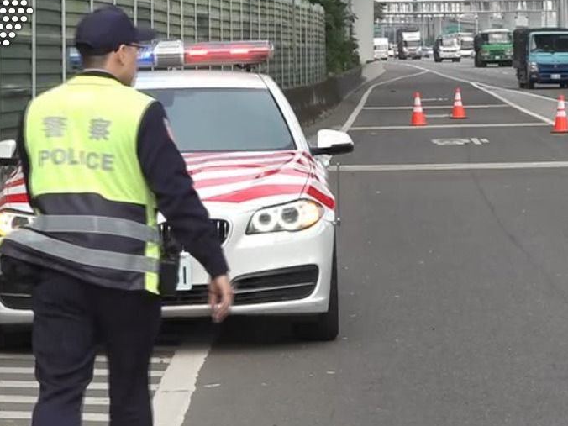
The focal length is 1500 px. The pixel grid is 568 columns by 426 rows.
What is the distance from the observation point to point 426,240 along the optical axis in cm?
1334

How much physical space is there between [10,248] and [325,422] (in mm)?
2479

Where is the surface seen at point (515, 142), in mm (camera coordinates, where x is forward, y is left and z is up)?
(25886, -4010, 1223)

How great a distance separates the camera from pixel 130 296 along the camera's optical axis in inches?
188

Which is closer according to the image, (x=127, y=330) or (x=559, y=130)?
(x=127, y=330)

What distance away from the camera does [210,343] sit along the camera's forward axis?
886 centimetres

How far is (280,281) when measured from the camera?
8.38 meters

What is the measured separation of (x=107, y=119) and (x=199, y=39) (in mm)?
21961

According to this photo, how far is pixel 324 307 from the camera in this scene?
8538 mm

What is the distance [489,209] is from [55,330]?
1134 centimetres

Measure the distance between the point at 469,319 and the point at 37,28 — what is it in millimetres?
8043

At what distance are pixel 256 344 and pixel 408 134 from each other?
20344mm

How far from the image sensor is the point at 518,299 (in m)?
10.1

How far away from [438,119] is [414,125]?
2.59m

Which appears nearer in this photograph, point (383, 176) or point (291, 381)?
point (291, 381)

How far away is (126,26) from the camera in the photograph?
4842 millimetres

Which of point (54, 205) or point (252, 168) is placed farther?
point (252, 168)

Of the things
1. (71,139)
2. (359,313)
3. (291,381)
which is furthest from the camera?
(359,313)

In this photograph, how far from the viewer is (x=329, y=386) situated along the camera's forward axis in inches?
300

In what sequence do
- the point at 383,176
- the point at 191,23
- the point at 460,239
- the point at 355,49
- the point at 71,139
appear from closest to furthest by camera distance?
the point at 71,139 < the point at 460,239 < the point at 383,176 < the point at 191,23 < the point at 355,49

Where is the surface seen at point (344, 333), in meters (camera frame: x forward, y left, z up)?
(9.11, -0.37, -0.74)

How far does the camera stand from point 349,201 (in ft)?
55.7

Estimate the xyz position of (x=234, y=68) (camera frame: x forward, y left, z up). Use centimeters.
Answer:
(2187, 72, 211)
